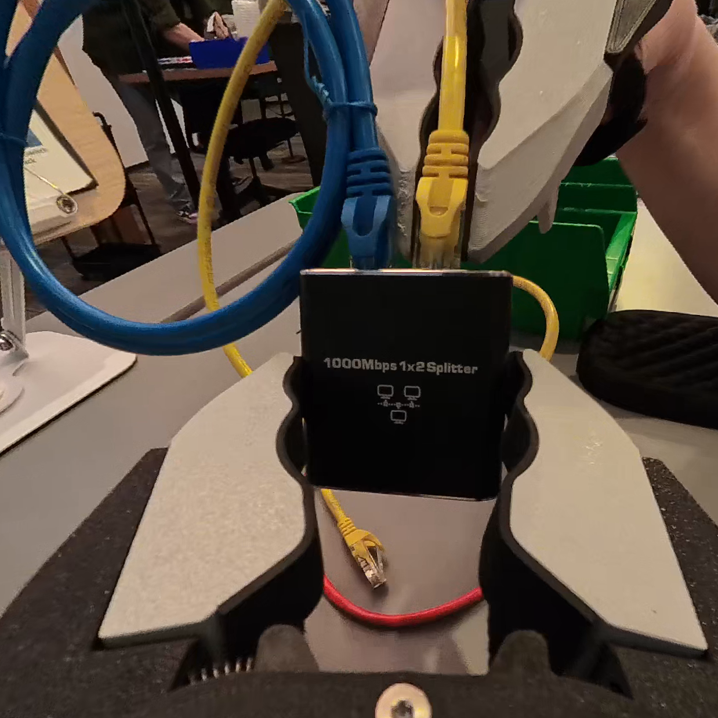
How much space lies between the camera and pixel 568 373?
350 mm

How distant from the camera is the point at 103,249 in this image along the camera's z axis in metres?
2.735

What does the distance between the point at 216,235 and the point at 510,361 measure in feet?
2.290

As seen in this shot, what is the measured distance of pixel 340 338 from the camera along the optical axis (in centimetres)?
11.8

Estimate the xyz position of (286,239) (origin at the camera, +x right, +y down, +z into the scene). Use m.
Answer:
(-0.097, -0.164, 0.694)

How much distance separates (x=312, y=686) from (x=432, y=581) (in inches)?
7.66

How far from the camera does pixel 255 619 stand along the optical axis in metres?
0.065

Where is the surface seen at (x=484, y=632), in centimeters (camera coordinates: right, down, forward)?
(5.8, 12.5, 19.8)

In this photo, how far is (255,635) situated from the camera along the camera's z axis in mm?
66

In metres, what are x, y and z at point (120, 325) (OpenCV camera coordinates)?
(-0.067, -0.008, 0.144)

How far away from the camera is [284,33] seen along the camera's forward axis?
4.473ft

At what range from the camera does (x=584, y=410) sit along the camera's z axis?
0.319 feet

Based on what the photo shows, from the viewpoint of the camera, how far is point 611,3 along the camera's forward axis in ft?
0.387

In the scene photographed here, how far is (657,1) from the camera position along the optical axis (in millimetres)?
114
